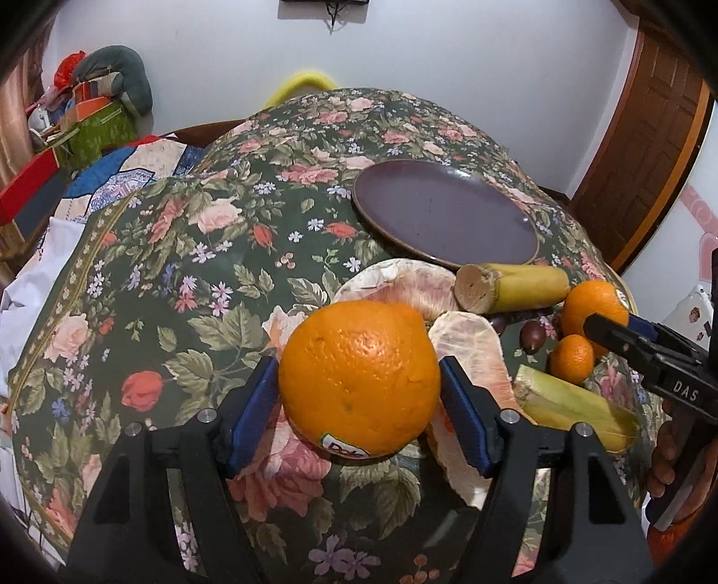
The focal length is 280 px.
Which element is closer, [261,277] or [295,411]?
[295,411]

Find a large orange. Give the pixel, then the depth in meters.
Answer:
(359,378), 0.086 meters

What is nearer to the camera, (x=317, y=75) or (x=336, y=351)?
(x=336, y=351)

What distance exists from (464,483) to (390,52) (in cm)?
154.8

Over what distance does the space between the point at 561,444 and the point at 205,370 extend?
148 mm

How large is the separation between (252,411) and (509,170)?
55.6cm

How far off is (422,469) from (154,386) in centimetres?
14.0

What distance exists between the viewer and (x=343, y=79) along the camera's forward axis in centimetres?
109.1

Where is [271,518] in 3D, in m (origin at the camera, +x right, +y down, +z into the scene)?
(-0.037, 0.094, 0.080)

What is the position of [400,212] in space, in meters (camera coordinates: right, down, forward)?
(0.039, -0.074, 0.255)

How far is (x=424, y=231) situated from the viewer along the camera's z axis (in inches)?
9.51

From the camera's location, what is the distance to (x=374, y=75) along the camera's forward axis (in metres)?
1.089

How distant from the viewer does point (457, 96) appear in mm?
1201

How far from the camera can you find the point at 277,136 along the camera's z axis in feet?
1.367

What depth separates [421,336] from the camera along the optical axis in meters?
0.099

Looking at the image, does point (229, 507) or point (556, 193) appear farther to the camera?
point (556, 193)

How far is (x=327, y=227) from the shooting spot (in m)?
0.214

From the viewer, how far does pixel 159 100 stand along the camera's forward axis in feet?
2.963
